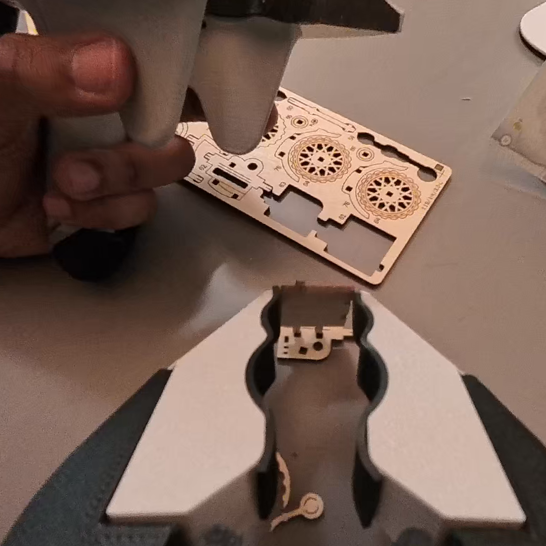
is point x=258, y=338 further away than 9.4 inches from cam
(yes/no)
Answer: No
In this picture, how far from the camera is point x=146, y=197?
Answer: 7.0 inches
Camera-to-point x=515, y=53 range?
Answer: 10.8 inches
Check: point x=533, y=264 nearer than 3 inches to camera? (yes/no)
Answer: No
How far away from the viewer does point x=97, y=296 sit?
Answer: 7.6 inches
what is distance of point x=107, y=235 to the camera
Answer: 7.3 inches
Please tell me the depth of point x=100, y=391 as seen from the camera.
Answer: 6.6 inches
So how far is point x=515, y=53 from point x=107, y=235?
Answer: 11.4 inches
